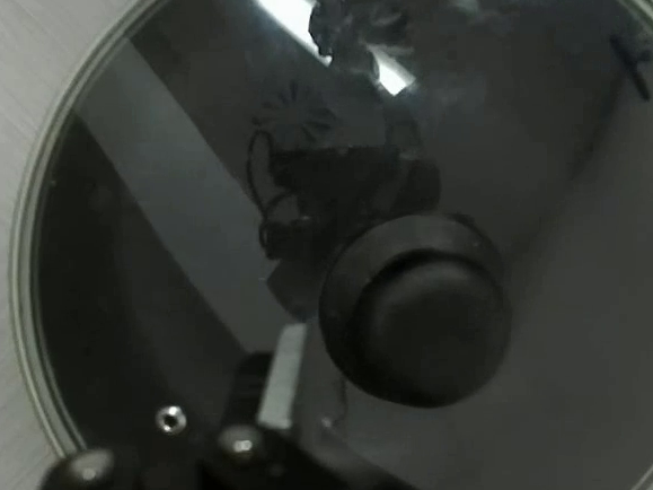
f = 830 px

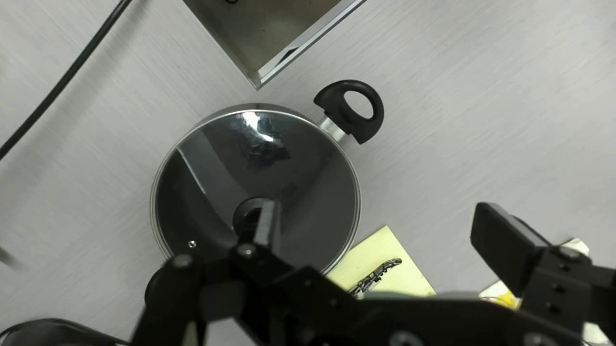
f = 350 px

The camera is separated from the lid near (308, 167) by 415 millimetres.
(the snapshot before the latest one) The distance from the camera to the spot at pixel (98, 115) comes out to 266 millimetres.
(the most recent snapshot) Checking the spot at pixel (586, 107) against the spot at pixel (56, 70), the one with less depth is the spot at pixel (56, 70).
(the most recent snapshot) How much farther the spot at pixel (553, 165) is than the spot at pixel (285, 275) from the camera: 481 millimetres.
